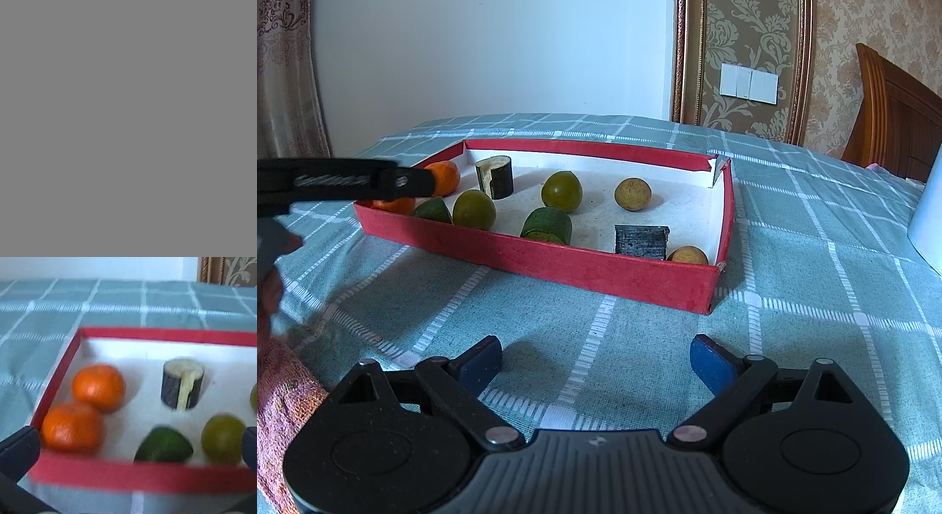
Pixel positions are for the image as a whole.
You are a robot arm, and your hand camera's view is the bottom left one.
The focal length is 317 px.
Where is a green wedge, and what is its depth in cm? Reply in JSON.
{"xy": [164, 445], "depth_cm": 19.0}
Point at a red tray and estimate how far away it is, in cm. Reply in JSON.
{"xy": [149, 475], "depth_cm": 17.4}
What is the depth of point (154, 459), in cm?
18.5
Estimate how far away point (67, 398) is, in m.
0.26
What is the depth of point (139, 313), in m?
0.47
